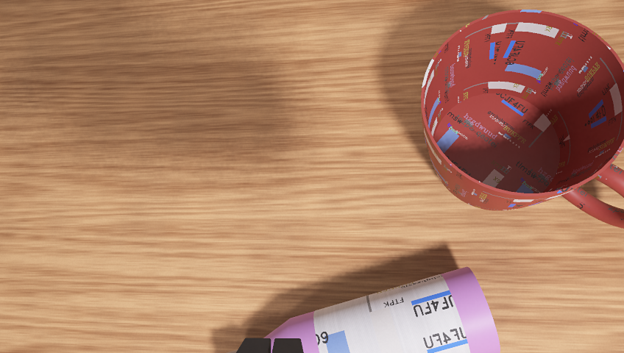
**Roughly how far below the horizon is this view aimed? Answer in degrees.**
72°

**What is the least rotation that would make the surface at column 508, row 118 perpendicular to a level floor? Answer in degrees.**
90°

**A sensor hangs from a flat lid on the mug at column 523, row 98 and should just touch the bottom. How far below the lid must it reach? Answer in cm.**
7.7 centimetres

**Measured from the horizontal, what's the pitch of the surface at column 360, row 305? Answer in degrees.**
55°

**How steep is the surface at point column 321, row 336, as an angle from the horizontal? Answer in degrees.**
23°

